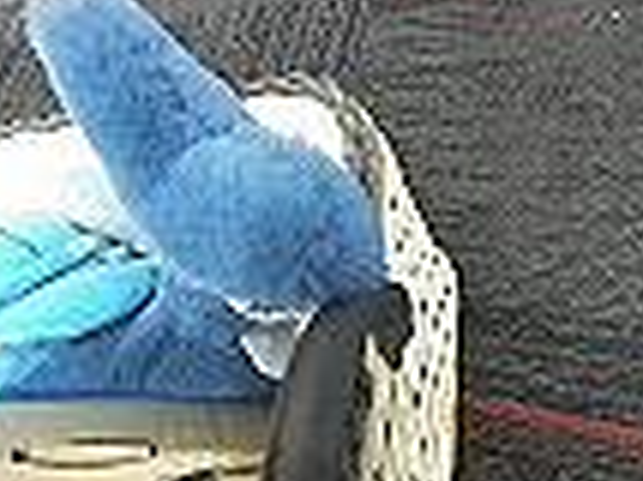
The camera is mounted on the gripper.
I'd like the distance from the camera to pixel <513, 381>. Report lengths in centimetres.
~28.4 cm
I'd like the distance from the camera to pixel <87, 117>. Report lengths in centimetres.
~17.1 cm
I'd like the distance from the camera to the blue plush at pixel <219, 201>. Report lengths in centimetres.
~14.8 cm
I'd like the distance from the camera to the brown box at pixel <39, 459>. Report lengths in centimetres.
~15.7 cm
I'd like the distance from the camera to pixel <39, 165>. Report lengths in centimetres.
~25.0 cm
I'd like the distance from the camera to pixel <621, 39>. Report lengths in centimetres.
~34.0 cm
